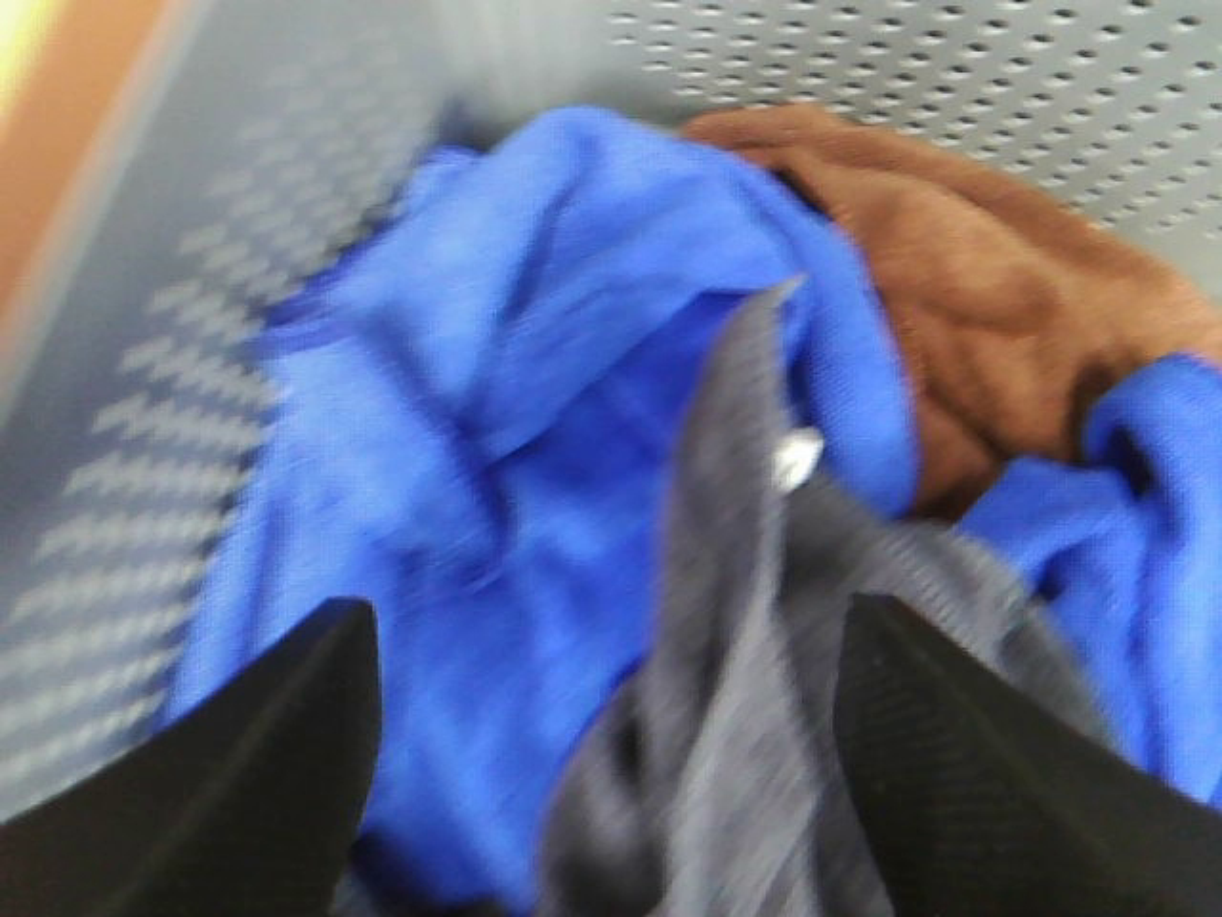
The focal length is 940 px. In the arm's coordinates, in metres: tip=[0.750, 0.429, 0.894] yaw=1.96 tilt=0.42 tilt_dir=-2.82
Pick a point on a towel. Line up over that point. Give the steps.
Towel: pixel (764, 763)
Spot straight below the gripper: (585, 583)
Error right in the image ≈ 0.031 m
Error up in the image ≈ -0.026 m
Image right, in the arm's axes = (cos(yaw), sin(yaw)) = (cos(1.96), sin(1.96)) = (-0.379, 0.925)
Image up, in the arm's axes = (-sin(yaw), cos(yaw)) = (-0.925, -0.379)
Move = error right × image right + error up × image up = 0.031 × (-0.379, 0.925) + (-0.026) × (-0.925, -0.379) = (0.012, 0.039) m
New position = tip + move = (0.750, 0.429) + (0.012, 0.039) = (0.762, 0.468) m
Distance to move = √(0.012² + 0.039²) = 0.041 m
Lined up already (within 0.02 m)? 0.041 ≥ 0.02, so no
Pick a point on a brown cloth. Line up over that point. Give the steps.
Brown cloth: pixel (955, 289)
Spot straight below the gripper: (585, 583)
Error right in the image ≈ 0.099 m
Error up in the image ≈ 0.075 m
Image right, in the arm's axes = (cos(yaw), sin(yaw)) = (cos(1.96), sin(1.96)) = (-0.379, 0.925)
Image up, in the arm's axes = (-sin(yaw), cos(yaw)) = (-0.925, -0.379)
Move = error right × image right + error up × image up = 0.099 × (-0.379, 0.925) + 0.075 × (-0.925, -0.379) = (-0.107, 0.063) m
New position = tip + move = (0.750, 0.429) + (-0.107, 0.063) = (0.643, 0.492) m
Distance to move = √((-0.107)² + 0.063²) = 0.124 m
Lined up already (within 0.02 m)? 0.124 ≥ 0.02, so no
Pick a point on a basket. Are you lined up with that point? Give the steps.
Basket: pixel (919, 77)
Spot straight below the gripper: (585, 583)
Error right in the image ≈ 0.080 m
Error up in the image ≈ 0.123 m
Image right, in the arm's axes = (cos(yaw), sin(yaw)) = (cos(1.96), sin(1.96)) = (-0.379, 0.925)
Image up, in the arm's axes = (-sin(yaw), cos(yaw)) = (-0.925, -0.379)
Move = error right × image right + error up × image up = 0.080 × (-0.379, 0.925) + 0.123 × (-0.925, -0.379) = (-0.144, 0.027) m
New position = tip + move = (0.750, 0.429) + (-0.144, 0.027) = (0.606, 0.456) m
Distance to move = √((-0.144)² + 0.027²) = 0.147 m
Lined up (within 0.02 m)? 0.147 ≥ 0.02, so no
